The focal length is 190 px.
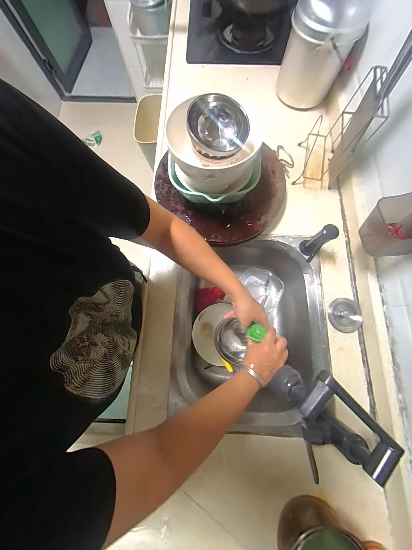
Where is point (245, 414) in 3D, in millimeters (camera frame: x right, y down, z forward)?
(98, 345, 462)

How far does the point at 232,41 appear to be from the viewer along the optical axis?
2.628 ft

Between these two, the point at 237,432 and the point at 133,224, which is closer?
the point at 133,224

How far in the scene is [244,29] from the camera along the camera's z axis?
0.720m

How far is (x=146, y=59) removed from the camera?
136.1 cm

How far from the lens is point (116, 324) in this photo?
11.51 inches

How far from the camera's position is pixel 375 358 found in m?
0.448

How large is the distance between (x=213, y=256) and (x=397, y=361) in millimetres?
473

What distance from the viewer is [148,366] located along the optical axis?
470mm

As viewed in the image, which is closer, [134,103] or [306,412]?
[306,412]

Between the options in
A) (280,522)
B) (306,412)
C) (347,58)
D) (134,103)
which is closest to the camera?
(306,412)

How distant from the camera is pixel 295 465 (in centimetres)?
41.5

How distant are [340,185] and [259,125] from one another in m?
0.381

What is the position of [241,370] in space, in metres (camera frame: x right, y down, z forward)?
(0.075, 0.201, 0.393)

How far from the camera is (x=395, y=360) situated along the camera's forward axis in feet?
1.376

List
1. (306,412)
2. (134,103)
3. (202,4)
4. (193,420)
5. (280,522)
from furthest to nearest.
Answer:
(134,103) → (202,4) → (280,522) → (193,420) → (306,412)

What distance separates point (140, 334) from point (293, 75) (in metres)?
0.931

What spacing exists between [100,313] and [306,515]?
1.769 ft

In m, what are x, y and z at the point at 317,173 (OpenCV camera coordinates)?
(0.356, -0.323, 0.598)

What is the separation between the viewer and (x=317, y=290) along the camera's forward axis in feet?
1.697

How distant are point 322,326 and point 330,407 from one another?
18.2cm

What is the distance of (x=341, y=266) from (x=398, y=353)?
0.762 ft
